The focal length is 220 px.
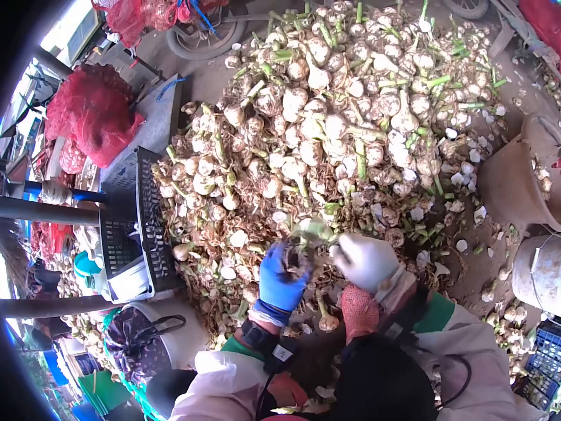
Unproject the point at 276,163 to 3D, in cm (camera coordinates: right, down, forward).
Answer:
(-1.2, -11.2, 51.2)

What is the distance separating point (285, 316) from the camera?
30.4 centimetres

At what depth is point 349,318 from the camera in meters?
0.48

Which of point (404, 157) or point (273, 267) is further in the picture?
point (404, 157)

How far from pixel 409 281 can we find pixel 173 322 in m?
0.56

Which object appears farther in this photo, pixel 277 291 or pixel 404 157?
pixel 404 157

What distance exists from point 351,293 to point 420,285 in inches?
9.42

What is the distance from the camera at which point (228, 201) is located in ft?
1.78

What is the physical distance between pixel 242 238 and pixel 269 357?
0.31m

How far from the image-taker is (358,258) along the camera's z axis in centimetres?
31.0

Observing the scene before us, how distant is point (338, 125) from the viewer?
0.39 meters

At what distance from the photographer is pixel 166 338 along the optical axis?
16.30 inches

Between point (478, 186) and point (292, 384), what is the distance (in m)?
0.80

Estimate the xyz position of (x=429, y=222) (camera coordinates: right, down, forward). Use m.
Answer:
(0.392, 0.029, 0.475)

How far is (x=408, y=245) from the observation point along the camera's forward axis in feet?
1.62

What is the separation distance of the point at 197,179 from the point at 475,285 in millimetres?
839

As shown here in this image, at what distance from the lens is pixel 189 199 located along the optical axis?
0.53 m

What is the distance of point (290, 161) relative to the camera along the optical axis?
0.49 m

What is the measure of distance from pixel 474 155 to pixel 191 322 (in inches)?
39.20

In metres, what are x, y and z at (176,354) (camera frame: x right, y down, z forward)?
(-0.292, 0.365, 0.425)
